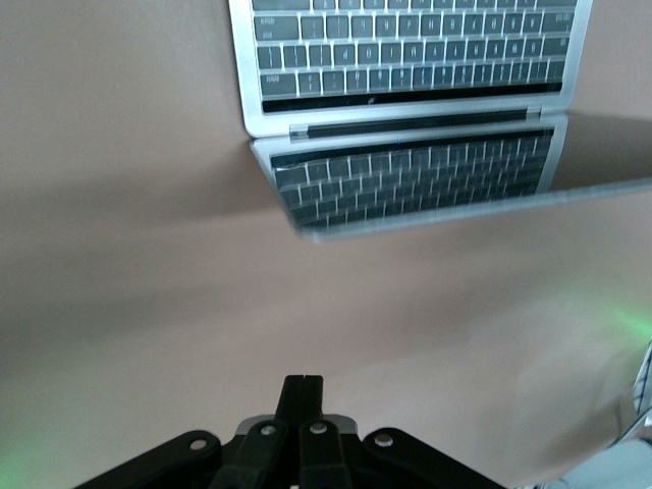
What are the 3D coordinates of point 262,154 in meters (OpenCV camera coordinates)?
(-0.051, -0.073, 0.303)

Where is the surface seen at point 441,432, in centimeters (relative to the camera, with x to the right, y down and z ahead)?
(15.2, 24.9, 53.2)

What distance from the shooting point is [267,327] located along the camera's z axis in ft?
1.26

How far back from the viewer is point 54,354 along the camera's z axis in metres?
0.34

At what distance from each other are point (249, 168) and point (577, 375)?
55.0 cm

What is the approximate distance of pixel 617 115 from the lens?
397 mm

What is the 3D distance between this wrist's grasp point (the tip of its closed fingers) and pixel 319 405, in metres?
0.03

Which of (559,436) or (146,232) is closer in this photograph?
(146,232)

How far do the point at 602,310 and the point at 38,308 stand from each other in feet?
2.08

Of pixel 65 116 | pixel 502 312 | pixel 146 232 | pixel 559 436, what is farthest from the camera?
pixel 559 436

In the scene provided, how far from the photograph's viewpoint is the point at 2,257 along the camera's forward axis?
0.965 ft

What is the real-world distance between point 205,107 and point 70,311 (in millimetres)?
202

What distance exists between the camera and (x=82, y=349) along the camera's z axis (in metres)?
0.34

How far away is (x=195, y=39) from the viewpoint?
272 millimetres

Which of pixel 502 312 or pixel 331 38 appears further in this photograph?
pixel 502 312

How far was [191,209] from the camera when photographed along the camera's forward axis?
31.9cm

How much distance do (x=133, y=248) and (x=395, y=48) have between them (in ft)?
0.86

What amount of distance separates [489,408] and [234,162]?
1.546 feet

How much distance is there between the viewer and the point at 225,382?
15.69 inches

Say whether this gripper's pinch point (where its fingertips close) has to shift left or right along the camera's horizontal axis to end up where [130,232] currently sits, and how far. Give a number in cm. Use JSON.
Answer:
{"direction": "left", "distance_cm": 14.8}

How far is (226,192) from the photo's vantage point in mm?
321

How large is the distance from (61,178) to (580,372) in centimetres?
66.5

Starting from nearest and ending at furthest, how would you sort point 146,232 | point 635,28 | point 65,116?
point 65,116, point 146,232, point 635,28

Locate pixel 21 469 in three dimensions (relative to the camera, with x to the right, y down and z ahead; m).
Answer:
(-0.292, 0.209, 0.374)

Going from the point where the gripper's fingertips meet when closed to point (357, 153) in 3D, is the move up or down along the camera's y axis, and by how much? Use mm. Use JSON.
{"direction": "up", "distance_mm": 141}

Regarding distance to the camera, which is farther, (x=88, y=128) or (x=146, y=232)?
(x=146, y=232)

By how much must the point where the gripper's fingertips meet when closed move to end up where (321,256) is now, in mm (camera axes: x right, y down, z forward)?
(3, -55, 205)
